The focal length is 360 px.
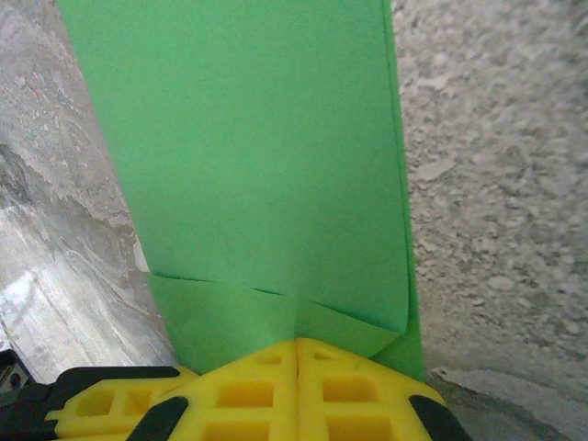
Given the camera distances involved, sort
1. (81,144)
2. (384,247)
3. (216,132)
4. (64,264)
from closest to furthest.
(384,247) < (216,132) < (81,144) < (64,264)

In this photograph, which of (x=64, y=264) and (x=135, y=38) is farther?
(x=64, y=264)

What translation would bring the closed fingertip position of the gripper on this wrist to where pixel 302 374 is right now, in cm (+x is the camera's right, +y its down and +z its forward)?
(0.0, -0.5, -2.2)

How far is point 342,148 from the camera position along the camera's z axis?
6.6 cm

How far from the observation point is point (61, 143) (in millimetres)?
155

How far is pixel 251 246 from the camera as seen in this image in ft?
0.308

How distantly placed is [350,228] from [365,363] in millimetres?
29

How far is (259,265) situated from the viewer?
0.309 ft

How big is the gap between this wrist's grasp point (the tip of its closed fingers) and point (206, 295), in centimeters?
4.0

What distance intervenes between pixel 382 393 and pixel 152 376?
94mm

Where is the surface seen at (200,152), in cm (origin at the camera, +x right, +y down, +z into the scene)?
(-2.5, -1.8, 9.4)

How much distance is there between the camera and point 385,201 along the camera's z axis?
6.4 centimetres

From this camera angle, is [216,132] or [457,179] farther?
[216,132]

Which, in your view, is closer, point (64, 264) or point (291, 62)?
point (291, 62)

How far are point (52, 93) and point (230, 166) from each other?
0.343ft

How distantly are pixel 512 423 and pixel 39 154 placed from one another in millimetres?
214

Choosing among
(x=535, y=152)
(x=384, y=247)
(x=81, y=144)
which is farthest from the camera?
(x=81, y=144)

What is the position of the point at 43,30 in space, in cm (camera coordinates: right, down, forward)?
(-9.1, -6.9, 12.9)

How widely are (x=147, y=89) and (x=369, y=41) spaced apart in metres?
0.070

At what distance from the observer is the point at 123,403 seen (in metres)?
0.113

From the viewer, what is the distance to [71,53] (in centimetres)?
12.1

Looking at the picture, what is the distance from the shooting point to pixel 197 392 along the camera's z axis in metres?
0.065

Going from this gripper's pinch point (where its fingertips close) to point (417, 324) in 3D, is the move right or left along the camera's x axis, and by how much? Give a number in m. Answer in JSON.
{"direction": "right", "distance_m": 0.022}

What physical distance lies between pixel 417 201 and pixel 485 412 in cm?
4.1

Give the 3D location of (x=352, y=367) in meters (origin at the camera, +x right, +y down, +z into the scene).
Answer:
(0.012, 0.030, 0.074)

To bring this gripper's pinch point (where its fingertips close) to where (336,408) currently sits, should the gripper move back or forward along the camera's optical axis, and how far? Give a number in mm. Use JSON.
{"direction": "back", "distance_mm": 34}

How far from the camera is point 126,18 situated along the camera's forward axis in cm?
9.6
